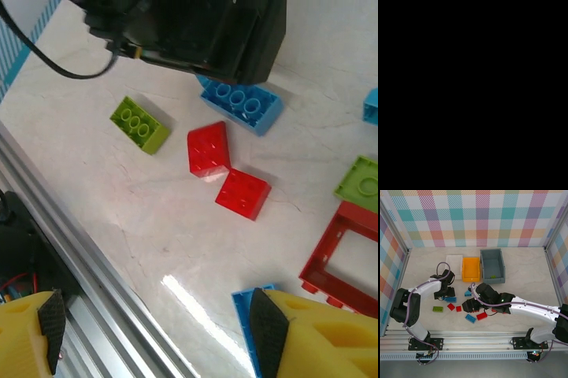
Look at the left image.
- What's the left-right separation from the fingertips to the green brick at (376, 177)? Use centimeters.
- right 14.8 centimeters
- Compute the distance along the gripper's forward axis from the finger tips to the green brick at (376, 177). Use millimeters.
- approximately 121 millimeters
